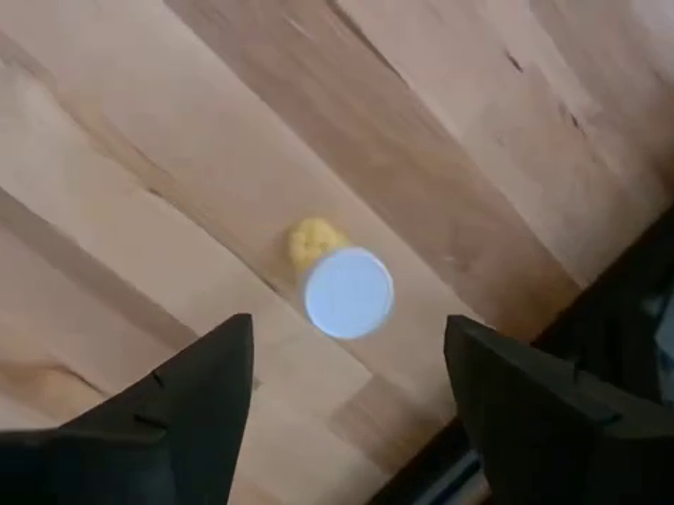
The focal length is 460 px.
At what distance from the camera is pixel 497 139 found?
0.632 ft

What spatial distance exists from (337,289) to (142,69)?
0.106 m

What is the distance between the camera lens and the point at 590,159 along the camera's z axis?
0.204 m

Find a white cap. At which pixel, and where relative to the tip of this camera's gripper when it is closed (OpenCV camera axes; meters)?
(344, 286), offset (-0.002, -0.009, 0.021)

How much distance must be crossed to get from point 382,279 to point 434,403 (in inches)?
4.59

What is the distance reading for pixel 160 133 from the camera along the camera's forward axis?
16.4 cm

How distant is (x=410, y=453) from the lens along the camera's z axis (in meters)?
0.229

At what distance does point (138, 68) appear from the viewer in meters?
0.157

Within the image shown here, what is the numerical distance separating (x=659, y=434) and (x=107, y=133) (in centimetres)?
17.3

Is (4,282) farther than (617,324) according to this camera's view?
No

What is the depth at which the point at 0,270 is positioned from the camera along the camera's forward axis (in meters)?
0.164

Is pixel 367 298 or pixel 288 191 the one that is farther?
pixel 288 191

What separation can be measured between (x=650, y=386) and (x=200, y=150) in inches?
7.59

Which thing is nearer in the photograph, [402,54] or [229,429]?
[229,429]

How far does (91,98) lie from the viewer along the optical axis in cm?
15.6

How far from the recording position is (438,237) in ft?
0.653

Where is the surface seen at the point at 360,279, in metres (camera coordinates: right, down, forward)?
(0.006, 0.008, 0.131)

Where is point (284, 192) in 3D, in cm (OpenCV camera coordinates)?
(-2.1, -2.4, 18.0)
